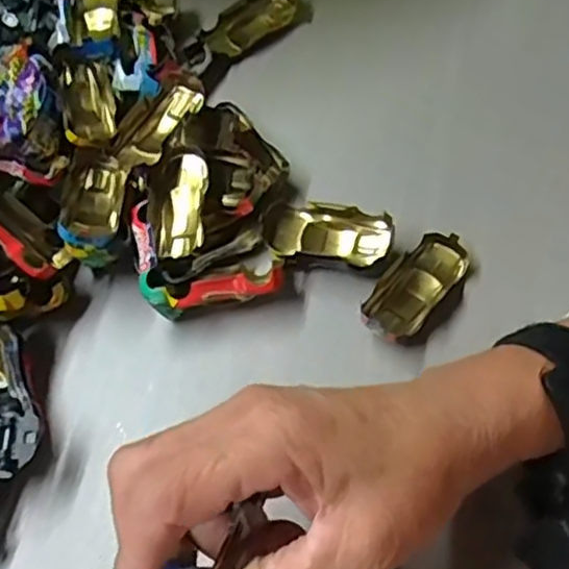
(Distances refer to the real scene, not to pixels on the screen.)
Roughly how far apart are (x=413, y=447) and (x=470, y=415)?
0.090ft

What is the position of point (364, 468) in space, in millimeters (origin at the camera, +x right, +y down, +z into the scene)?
(24, 56, 221)

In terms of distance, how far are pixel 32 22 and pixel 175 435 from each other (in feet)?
1.14

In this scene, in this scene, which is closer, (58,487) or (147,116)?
(58,487)

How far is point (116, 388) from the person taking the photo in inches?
13.89

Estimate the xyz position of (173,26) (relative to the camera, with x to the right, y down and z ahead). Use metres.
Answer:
(-0.070, -0.162, 0.460)

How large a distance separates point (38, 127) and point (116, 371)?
0.14 metres

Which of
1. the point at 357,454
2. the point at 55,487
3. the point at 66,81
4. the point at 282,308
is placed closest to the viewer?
the point at 357,454

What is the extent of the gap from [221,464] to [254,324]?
0.16m

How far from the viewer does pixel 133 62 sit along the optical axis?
406 mm

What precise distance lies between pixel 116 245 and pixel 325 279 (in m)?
0.11

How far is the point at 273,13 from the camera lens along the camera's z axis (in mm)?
472

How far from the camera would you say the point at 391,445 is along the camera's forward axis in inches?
8.95

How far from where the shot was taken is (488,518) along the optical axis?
11.50 inches

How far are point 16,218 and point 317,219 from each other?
153 millimetres

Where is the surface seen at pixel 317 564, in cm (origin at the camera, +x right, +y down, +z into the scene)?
(1.0, 8.3, 21.5)

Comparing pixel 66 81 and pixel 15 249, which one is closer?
pixel 15 249

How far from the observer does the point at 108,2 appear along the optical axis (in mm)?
422

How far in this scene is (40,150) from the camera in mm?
384

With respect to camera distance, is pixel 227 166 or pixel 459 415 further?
pixel 227 166

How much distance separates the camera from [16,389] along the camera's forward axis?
32.9 centimetres

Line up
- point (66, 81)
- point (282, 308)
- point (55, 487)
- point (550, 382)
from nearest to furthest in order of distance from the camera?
point (550, 382)
point (55, 487)
point (282, 308)
point (66, 81)

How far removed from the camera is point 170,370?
35.7cm
